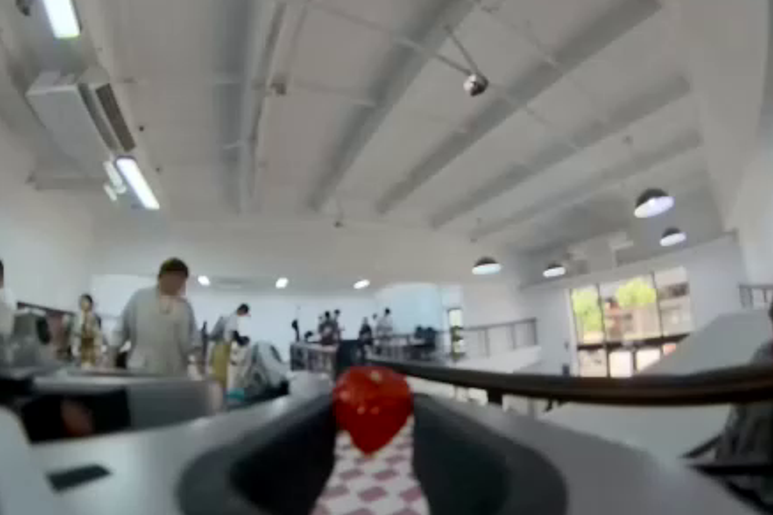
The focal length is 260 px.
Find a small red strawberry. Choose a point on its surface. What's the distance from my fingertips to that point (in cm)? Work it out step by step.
Where the fingertips would meet: at (354, 392), depth ≈ 10.7 cm
Small red strawberry: at (372, 407), depth ≈ 9.8 cm
Forward = object depth - fingertip depth = 9.8 - 10.7 = -0.9 cm
Right of the fingertips ≈ 0.8 cm
Down from the fingertips ≈ 0.3 cm
Total distance = √(forward² + right² + down²) = √((-0.9)² + 0.8² + 0.3²) = 1.2 cm
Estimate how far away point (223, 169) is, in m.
3.630
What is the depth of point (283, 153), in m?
3.590
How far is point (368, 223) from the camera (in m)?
5.496
